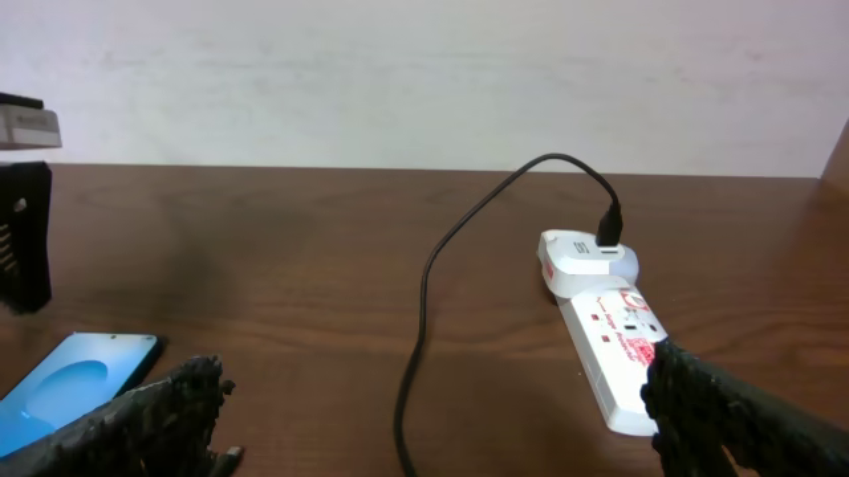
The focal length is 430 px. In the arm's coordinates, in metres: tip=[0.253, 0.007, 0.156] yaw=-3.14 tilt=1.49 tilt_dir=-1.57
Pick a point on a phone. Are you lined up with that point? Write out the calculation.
Phone: at (98, 363)
Where the gripper would land if lowered vertically: below the picture
Error right in the picture ~ -0.224 m
Error up in the picture ~ 0.146 m
Picture right, in the arm's axes = (cos(yaw), sin(yaw)) = (cos(-3.14), sin(-3.14)) = (-1.000, -0.002)
Picture up, in the arm's axes = (-sin(yaw), cos(yaw)) = (0.002, -1.000)
Move = error right * picture right + error up * picture up = -0.224 * (-1.000, -0.002) + 0.146 * (0.002, -1.000) = (0.224, -0.146) m
Target = tip + move = (0.253, 0.007) + (0.224, -0.146) = (0.477, -0.139) m
Length of the move = sqrt(0.224**2 + (-0.146)**2) = 0.267 m
Lined up (within 0.02 m)? 0.267 >= 0.02, so no
